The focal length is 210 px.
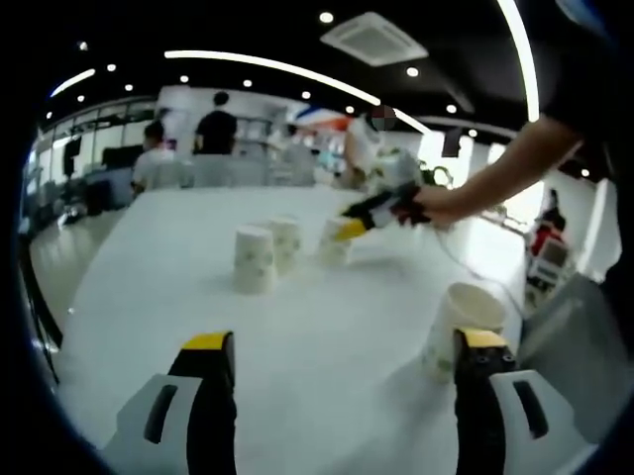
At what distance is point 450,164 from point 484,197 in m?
5.710

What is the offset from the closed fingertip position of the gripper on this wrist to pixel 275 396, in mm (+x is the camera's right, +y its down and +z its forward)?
(-54, 86, 22)

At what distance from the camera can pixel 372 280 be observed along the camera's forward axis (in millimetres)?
376

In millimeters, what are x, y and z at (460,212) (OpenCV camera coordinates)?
(208, -54, 318)

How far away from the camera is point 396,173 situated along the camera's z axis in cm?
34.1

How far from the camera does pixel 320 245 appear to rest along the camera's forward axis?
1.321 ft

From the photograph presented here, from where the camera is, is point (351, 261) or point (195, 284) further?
point (351, 261)

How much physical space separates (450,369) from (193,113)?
5.288m

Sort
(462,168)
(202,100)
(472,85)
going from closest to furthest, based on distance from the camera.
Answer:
(472,85), (202,100), (462,168)

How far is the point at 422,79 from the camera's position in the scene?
277.0 centimetres

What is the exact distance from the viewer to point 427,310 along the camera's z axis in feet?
1.022

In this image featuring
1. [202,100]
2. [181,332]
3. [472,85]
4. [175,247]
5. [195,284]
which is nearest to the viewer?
[181,332]

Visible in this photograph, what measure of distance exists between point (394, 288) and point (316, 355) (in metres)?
0.204

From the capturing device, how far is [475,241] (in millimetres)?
815

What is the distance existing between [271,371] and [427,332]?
210 mm

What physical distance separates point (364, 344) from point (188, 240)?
0.400 meters

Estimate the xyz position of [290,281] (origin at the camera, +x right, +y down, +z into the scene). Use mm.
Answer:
(-77, 60, 325)

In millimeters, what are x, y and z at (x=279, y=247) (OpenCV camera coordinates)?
(-95, 7, 329)

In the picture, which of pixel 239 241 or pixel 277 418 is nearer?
pixel 277 418

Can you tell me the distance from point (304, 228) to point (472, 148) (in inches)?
225.96

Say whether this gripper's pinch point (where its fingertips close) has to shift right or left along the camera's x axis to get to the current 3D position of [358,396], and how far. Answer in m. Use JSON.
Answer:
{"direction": "right", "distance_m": 0.020}

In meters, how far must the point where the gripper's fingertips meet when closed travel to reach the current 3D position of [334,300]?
0.181

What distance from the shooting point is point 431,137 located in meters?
5.079

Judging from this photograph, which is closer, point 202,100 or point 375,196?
point 375,196

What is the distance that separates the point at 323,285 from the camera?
0.333m

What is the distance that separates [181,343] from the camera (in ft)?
0.532

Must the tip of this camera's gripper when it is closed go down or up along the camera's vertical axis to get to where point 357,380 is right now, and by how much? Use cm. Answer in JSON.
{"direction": "down", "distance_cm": 8.7}
